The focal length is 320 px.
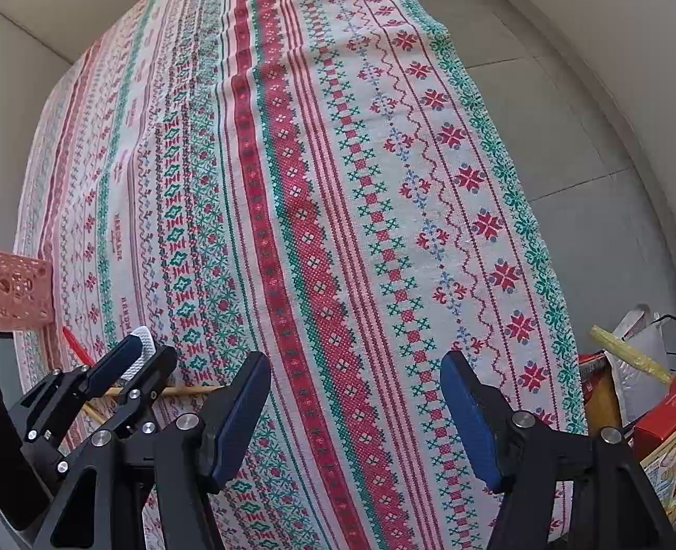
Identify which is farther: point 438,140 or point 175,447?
point 438,140

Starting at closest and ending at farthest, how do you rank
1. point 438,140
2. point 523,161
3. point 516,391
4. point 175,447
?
point 175,447 → point 516,391 → point 438,140 → point 523,161

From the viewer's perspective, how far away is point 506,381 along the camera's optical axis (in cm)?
14.9

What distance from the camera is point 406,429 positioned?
160mm

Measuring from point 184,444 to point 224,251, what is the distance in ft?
0.481

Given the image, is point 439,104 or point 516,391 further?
point 439,104

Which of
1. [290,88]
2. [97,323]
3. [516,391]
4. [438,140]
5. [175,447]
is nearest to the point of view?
[175,447]

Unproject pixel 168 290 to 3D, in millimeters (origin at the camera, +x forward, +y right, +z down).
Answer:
(206, -122, 11)

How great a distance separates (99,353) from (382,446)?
0.247m

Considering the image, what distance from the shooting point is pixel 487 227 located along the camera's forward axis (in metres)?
0.159

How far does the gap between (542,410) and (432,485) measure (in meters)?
0.077

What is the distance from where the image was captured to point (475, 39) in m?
0.506

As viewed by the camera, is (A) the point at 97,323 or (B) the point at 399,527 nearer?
(B) the point at 399,527

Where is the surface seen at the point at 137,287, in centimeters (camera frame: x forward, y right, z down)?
(21.4, -15.7, 0.9)

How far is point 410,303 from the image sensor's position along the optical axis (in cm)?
16.8

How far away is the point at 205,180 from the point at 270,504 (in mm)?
229

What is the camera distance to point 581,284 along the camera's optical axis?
41.3 centimetres

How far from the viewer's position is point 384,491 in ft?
0.520

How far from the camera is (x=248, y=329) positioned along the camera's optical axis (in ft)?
0.617

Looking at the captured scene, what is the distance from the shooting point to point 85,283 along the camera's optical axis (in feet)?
0.762

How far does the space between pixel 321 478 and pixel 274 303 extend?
0.112m

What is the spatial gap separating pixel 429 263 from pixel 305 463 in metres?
0.140

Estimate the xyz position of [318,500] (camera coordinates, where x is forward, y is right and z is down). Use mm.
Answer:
(166, -15, 143)
